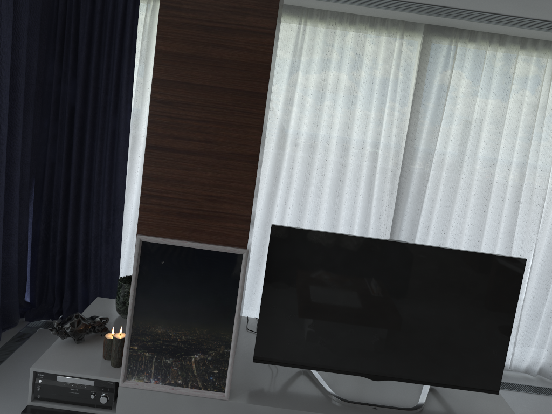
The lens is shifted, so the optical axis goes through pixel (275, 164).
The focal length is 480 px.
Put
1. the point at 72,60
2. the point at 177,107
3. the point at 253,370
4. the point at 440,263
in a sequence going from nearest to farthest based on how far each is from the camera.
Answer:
the point at 177,107, the point at 440,263, the point at 253,370, the point at 72,60

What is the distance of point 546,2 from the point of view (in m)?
2.43

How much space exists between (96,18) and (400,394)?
3037mm

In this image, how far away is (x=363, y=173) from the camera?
3.62 metres

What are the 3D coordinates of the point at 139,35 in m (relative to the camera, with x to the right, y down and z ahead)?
(-1.01, -0.95, 3.51)

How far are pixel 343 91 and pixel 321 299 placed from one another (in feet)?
5.79

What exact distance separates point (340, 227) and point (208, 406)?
1.83m

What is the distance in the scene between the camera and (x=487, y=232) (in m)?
3.65

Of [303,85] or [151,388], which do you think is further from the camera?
[303,85]

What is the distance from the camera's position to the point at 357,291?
2303 millimetres

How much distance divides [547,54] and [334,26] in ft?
5.06

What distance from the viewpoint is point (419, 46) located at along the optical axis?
11.5ft

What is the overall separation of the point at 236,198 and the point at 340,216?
5.63ft

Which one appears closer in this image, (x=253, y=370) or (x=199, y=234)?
(x=199, y=234)

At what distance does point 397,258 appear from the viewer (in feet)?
7.48

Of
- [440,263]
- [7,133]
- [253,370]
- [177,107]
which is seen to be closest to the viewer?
[177,107]

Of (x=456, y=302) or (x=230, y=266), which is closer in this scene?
(x=230, y=266)

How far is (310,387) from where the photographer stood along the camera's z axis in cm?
235

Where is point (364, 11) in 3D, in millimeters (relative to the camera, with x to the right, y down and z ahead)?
(597, -1036, 3225)

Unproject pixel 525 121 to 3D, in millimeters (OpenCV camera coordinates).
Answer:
(1844, -317, 3515)

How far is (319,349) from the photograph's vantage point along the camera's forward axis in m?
2.34

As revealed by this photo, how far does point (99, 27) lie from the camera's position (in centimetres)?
338

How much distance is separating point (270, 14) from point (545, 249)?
9.73ft
